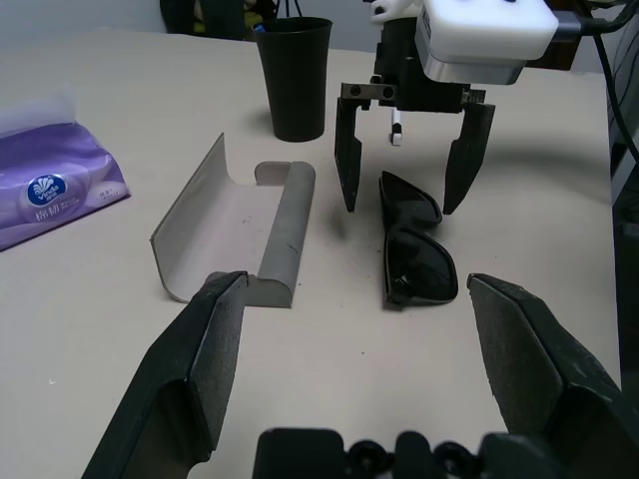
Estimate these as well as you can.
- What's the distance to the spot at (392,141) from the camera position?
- Its depth is about 42.6cm.
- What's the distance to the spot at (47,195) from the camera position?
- Its depth is about 30.7cm.
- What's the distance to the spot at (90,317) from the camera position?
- Its depth is about 25.0cm.
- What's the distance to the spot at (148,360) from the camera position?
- Its depth is about 7.7cm.
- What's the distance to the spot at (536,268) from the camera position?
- Its depth is about 26.9cm.
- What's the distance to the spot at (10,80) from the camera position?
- Its depth is about 68.2cm.
